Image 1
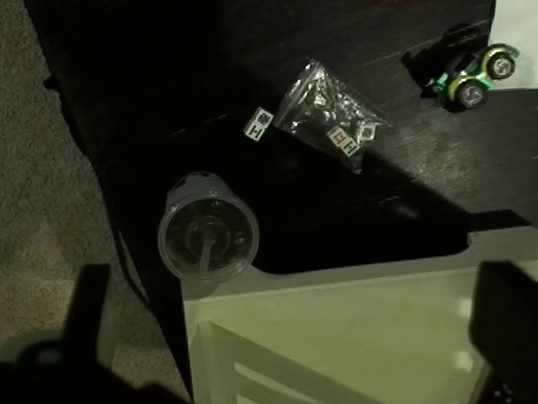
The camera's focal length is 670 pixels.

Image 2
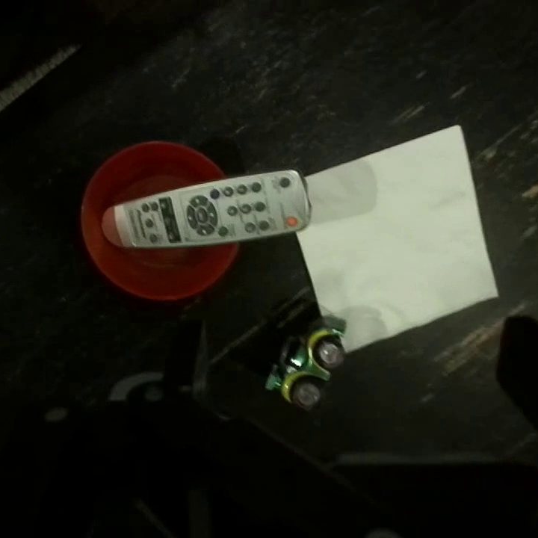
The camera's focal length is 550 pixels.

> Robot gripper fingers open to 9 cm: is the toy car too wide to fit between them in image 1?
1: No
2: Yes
1: No
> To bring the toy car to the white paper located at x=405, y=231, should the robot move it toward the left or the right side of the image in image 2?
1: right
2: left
1: right
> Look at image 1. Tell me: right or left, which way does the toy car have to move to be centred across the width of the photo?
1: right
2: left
2: left
